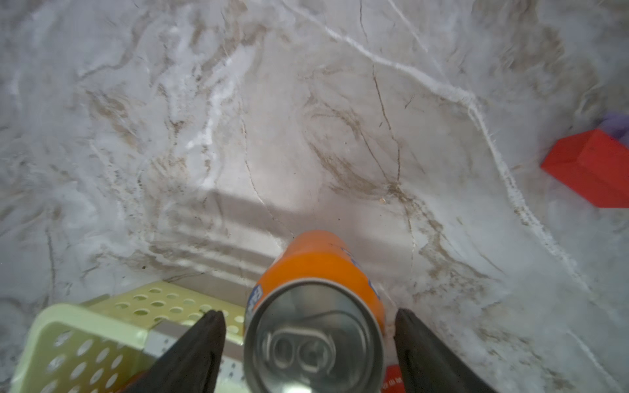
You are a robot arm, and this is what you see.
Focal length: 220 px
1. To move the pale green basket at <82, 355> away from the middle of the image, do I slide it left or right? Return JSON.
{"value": "left"}
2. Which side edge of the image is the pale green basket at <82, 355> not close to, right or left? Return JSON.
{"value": "right"}
